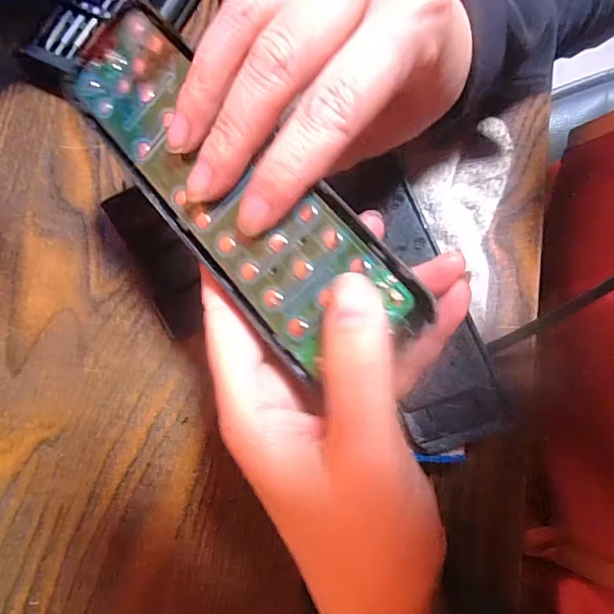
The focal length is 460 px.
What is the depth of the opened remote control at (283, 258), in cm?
15.3
